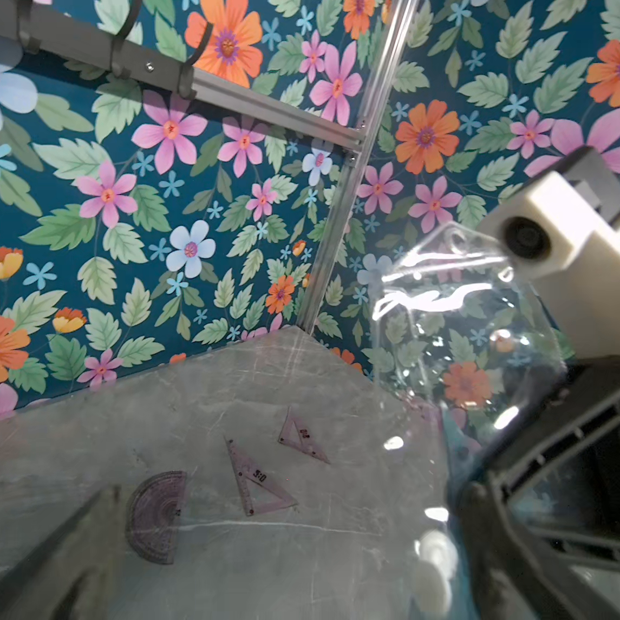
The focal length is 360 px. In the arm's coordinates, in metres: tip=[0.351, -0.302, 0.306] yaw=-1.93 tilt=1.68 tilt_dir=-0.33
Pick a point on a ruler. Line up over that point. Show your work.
Ruler: at (246, 469)
Spot straight below the gripper: below the image
Offset right in the image ≈ 0.013 m
Offset up in the image ≈ 0.299 m
Image right, in the arm's axes = (cos(yaw), sin(yaw)) = (cos(-1.93), sin(-1.93)) = (-0.352, -0.936)
Image up, in the arm's axes = (-sin(yaw), cos(yaw)) = (0.936, -0.352)
Move = offset right * image right + offset up * image up = 0.013 * (-0.352, -0.936) + 0.299 * (0.936, -0.352) = (0.275, -0.117) m
Goal = tip + move = (0.351, -0.302) + (0.275, -0.117) = (0.626, -0.419) m
Distance to move = sqrt(0.275^2 + (-0.117)^2) = 0.299 m
Lined up already (within 0.02 m)? 0.299 >= 0.02, so no
